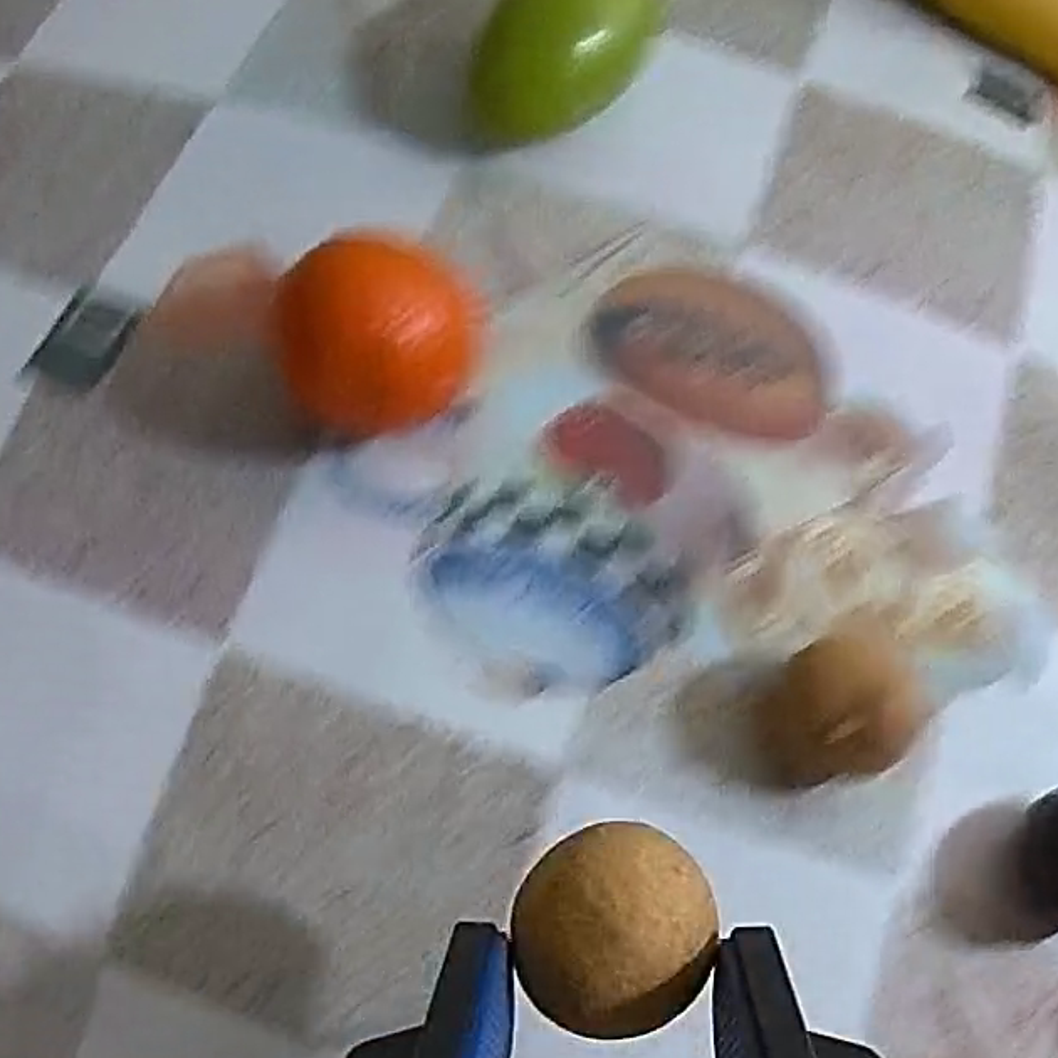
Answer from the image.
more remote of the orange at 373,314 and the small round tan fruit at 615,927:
The orange
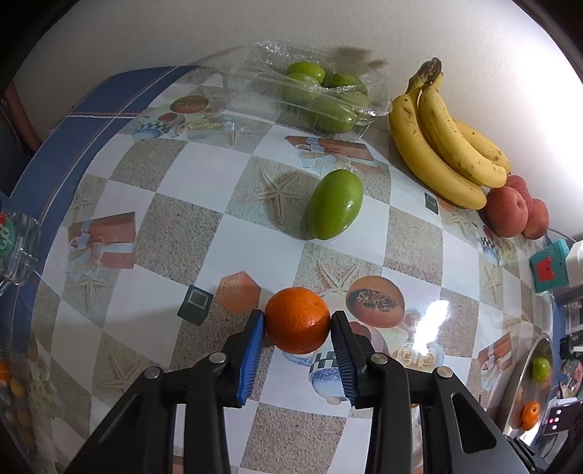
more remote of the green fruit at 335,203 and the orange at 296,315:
The green fruit
